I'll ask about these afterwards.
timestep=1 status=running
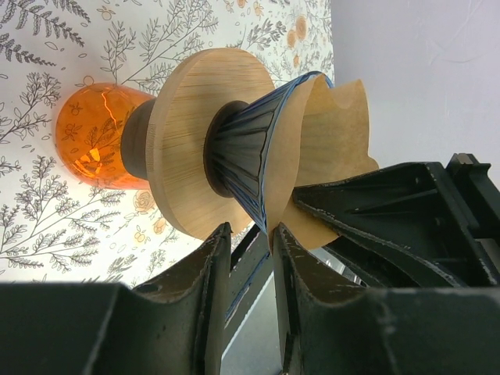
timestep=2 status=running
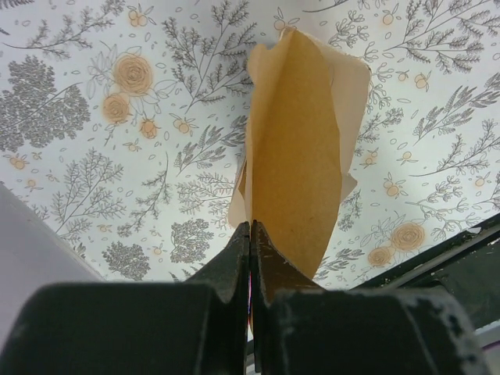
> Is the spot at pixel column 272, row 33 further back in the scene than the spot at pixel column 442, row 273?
no
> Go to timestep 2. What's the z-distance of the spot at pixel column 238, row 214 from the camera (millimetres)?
Roughly 351mm.
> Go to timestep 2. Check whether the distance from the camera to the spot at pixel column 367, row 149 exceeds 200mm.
yes
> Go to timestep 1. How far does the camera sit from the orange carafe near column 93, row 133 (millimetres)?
Approximately 231mm.
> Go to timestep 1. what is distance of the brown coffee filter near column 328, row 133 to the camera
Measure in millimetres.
It's 194mm away.
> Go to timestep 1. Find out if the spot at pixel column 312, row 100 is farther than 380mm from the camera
no
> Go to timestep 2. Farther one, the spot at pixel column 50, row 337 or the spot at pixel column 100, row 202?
Probably the spot at pixel column 100, row 202.
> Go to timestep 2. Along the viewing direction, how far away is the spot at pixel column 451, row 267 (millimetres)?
375mm from the camera.
